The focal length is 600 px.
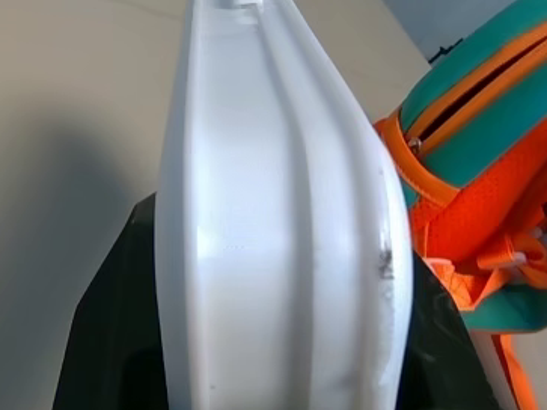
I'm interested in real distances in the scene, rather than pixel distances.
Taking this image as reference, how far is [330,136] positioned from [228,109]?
0.016 metres

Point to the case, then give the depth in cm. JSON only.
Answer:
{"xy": [278, 195], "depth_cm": 8.1}

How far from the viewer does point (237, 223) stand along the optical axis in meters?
0.079

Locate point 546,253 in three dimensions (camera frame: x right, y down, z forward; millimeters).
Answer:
(158, 28, 366)

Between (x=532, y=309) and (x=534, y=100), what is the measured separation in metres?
0.151

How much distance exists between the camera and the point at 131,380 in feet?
0.252

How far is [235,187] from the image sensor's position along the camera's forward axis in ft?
0.266

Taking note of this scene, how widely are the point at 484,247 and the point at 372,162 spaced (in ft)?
0.973

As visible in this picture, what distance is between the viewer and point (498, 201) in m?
0.337

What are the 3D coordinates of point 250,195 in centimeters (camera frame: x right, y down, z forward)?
(-0.3, -0.1, 8.1)

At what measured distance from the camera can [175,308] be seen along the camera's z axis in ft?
0.252

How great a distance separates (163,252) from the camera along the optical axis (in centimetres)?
8.2

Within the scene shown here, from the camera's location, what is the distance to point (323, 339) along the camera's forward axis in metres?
0.075

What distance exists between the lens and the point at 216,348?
74mm

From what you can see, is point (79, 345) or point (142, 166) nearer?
point (79, 345)

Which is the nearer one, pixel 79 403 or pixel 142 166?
pixel 79 403
